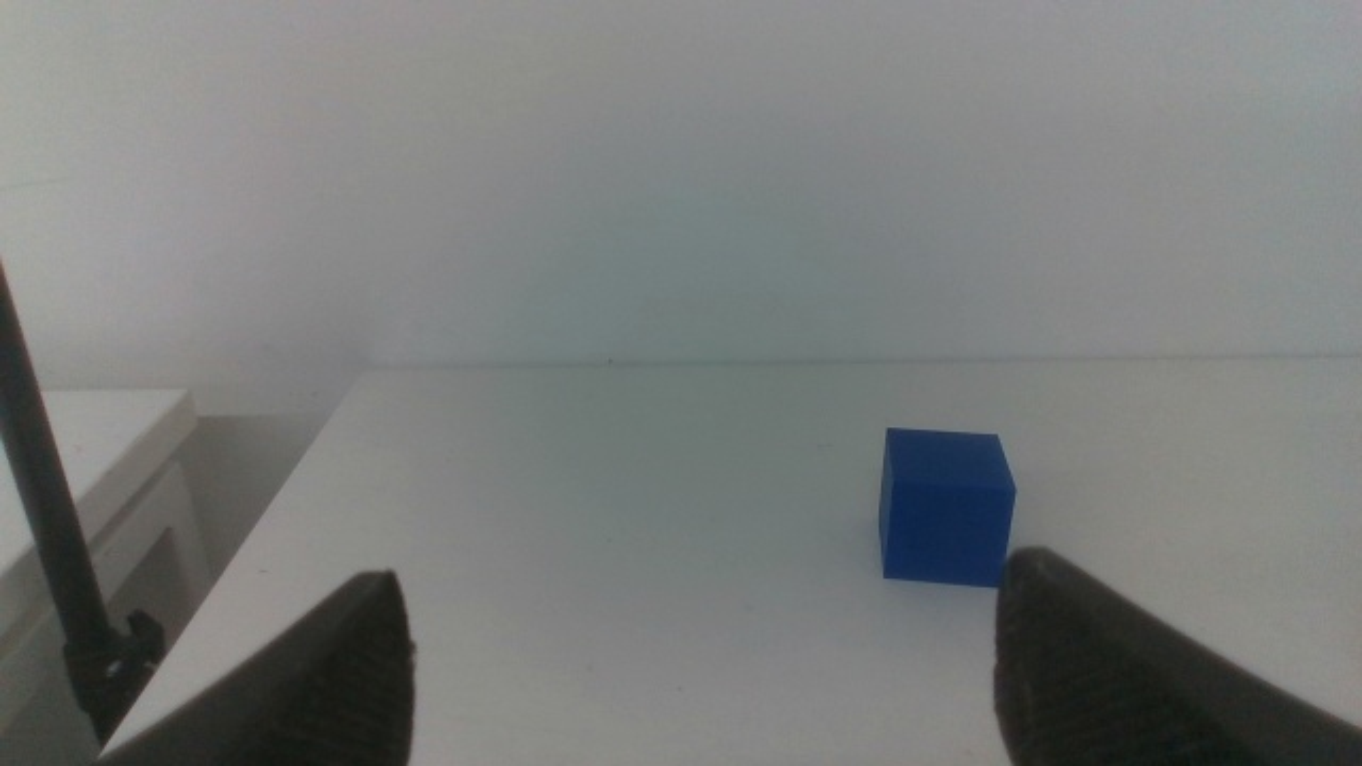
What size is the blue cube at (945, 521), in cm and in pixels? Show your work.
Real size ≈ 6.8 cm
Opposite edges: (940, 582), (953, 432)
Size in the image = √((953 − 940)² + (582 − 432)²) = 151 px
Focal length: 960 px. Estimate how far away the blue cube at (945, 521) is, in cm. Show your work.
Depth = focal length × real size ÷ size in the image = 960 × 6.8 ÷ 151 = 43.2 cm
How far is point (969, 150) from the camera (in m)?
0.587
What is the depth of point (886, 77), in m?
0.571
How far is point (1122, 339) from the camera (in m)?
0.638
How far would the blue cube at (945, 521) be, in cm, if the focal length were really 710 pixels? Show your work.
Depth = focal length × real size ÷ size in the image = 710 × 6.8 ÷ 151 = 32.0 cm
